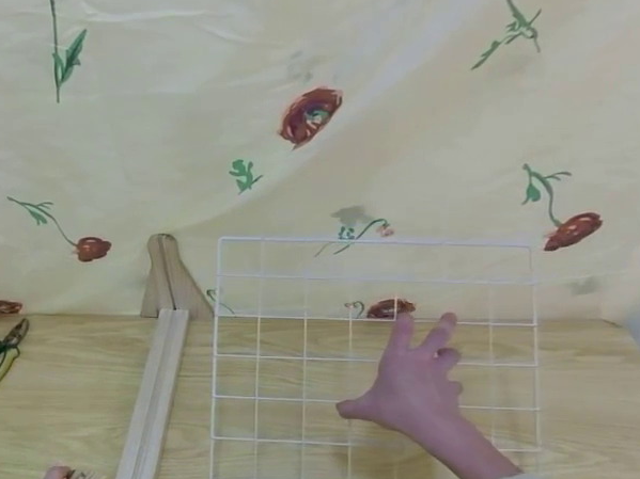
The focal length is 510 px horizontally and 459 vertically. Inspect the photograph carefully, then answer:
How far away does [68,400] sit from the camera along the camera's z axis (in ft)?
2.142

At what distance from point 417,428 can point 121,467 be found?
363mm

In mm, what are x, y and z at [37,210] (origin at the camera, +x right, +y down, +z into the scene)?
(-368, -47, 611)

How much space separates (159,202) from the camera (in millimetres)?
624

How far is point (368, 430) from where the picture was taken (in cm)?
64.6

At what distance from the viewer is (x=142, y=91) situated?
1.646 feet

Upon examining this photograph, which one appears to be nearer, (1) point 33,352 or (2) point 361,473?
(2) point 361,473

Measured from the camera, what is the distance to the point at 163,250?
2.239ft

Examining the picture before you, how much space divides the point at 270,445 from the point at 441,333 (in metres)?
0.264

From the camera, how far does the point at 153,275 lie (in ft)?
2.360

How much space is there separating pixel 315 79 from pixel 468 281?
390 millimetres

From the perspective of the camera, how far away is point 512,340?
2.550ft

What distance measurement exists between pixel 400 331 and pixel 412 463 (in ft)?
0.673

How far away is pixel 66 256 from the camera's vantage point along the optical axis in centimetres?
68.1

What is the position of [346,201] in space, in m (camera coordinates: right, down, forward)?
(0.029, -0.049, 0.630)

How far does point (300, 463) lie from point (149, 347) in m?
0.288

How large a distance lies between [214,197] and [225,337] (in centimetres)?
27.5

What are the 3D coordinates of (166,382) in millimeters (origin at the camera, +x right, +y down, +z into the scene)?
(-210, 222, 670)

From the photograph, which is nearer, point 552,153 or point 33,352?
point 552,153

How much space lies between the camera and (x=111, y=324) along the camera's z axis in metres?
0.777
